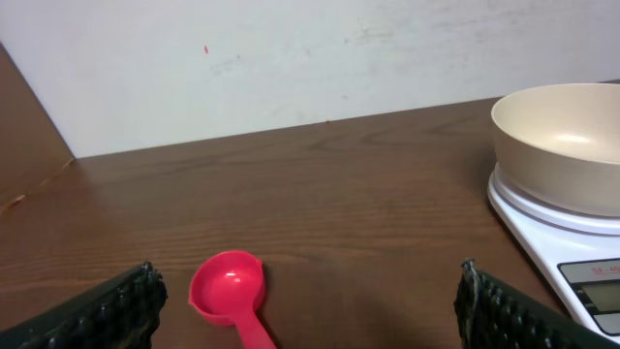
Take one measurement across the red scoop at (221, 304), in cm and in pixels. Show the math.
Physical span ≈ 5.5 cm
Endpoints: (197, 309), (263, 297)
Apparent span = sqrt((263 - 197)^2 + (309 - 297)^2) = 67 px
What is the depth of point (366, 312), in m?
0.26
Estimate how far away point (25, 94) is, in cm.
56.7
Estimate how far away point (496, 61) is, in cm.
54.9
